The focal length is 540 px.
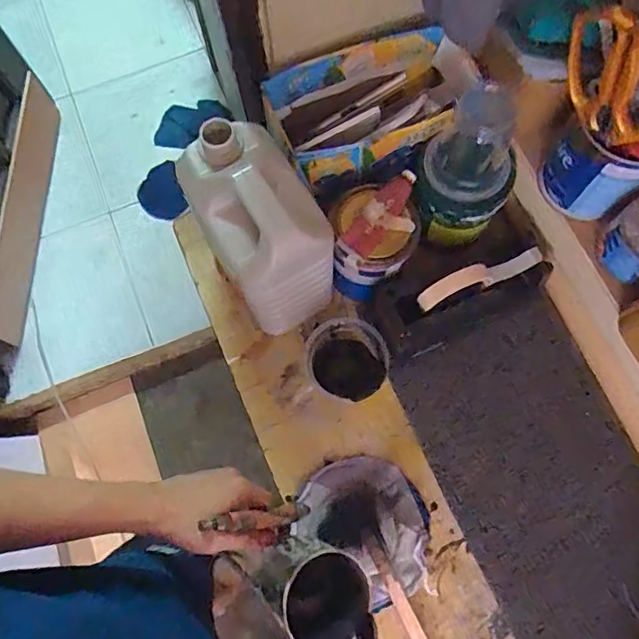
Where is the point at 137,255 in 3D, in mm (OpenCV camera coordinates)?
(-492, -173, 1458)

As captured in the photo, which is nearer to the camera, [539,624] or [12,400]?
[539,624]

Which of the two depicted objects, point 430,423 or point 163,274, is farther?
point 163,274

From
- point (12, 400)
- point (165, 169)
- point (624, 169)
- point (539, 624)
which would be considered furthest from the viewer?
point (165, 169)

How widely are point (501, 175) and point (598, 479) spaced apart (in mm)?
362

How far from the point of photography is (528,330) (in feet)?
2.163

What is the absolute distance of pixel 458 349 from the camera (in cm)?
67.2

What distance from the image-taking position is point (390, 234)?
602mm

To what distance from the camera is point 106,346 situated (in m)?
1.382

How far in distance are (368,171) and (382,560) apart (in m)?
0.454

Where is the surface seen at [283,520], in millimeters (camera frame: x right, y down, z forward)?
(-35, 194, 522)

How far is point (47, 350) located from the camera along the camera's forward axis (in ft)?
4.400

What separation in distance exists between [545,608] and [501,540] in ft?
0.267

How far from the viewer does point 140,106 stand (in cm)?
154.7

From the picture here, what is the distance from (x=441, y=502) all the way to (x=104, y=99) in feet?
4.751

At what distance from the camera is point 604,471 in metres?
0.616

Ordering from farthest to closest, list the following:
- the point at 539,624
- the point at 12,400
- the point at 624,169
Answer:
the point at 12,400, the point at 539,624, the point at 624,169

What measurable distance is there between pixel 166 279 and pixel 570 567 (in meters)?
1.157

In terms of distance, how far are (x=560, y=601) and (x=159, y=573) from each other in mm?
445

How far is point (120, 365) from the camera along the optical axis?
1.333 metres

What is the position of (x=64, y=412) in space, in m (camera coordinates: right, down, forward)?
(-0.630, 0.230, 1.335)

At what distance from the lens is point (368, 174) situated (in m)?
0.656

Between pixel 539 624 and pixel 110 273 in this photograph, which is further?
pixel 110 273
